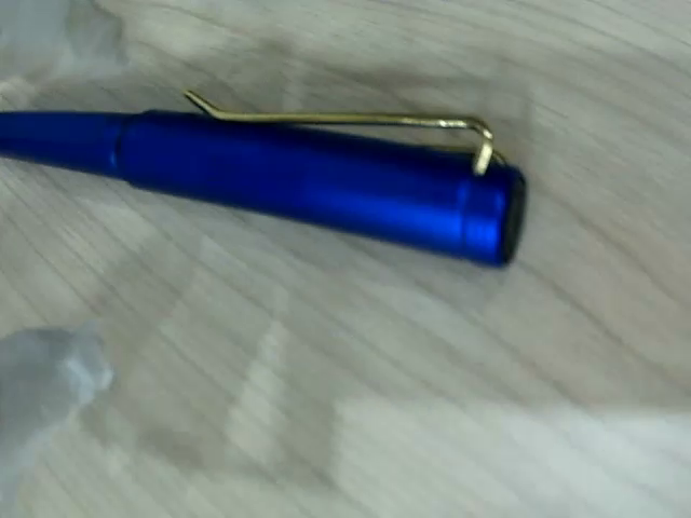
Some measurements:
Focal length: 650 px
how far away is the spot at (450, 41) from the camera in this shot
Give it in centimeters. Approximately 6.3 cm.
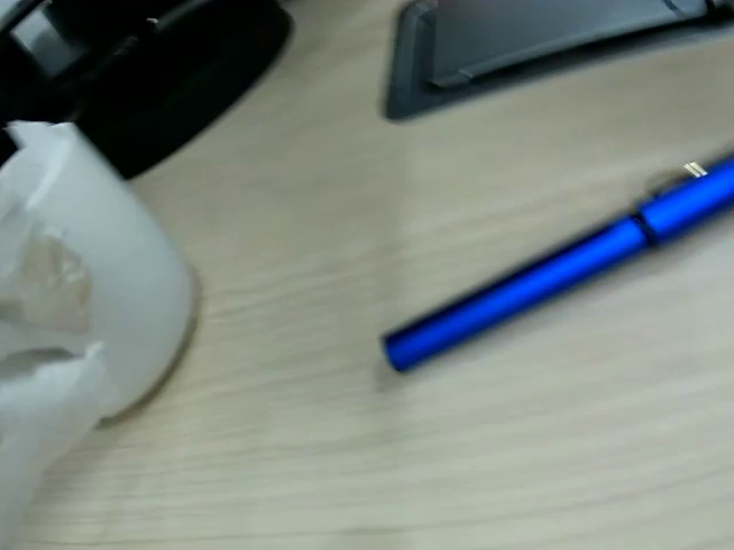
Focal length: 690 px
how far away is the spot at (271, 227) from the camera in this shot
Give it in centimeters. Approximately 25.1 cm.
